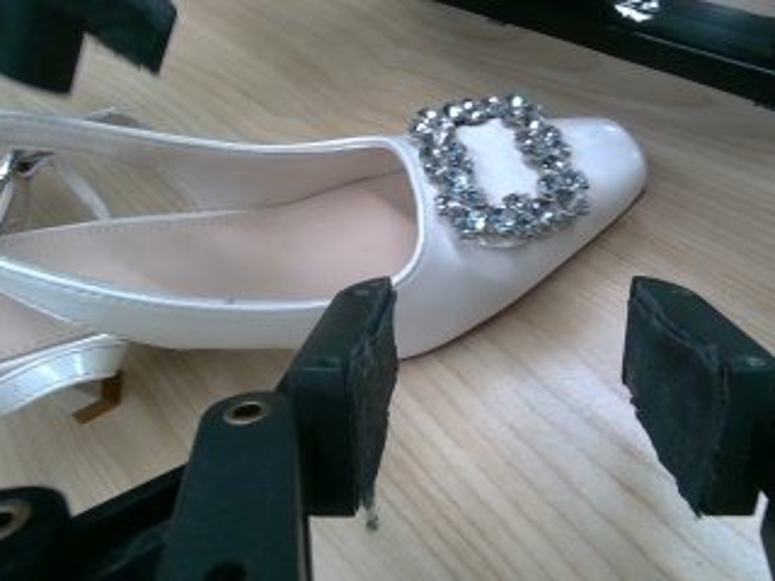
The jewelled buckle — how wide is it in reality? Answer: About 3.8 cm across.
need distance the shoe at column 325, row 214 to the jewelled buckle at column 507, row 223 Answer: Around 8.6 cm, point to point.
